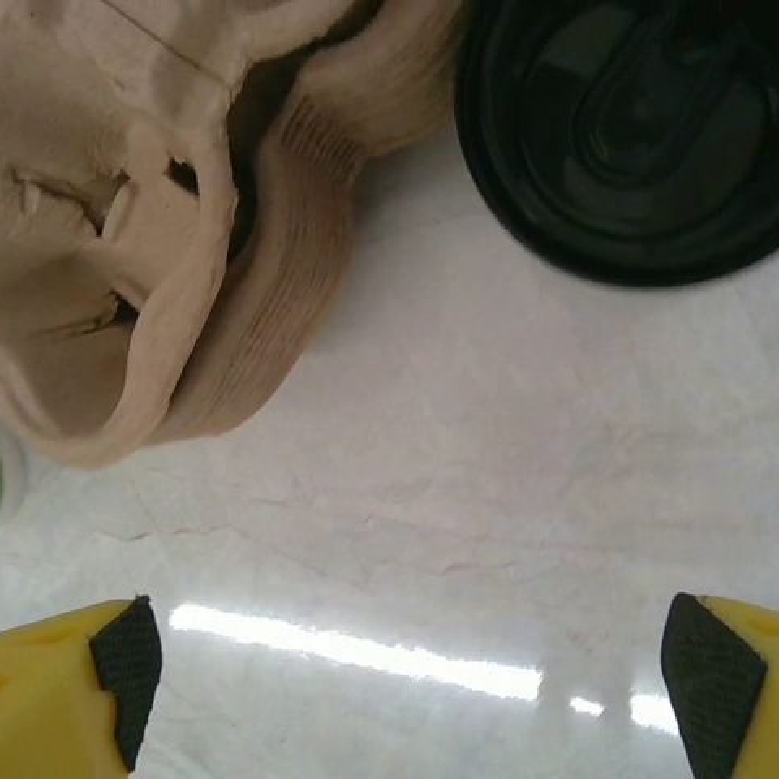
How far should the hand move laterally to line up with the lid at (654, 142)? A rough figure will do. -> 6 cm right to line up with the lid at (654, 142).
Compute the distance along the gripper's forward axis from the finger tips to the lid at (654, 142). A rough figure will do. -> Looks like 10 cm.
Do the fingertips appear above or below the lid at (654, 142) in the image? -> In the image, the fingertips are below the lid at (654, 142).
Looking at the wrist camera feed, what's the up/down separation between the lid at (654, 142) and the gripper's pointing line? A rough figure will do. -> Roughly 6 cm up.
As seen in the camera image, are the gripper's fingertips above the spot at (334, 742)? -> Yes.
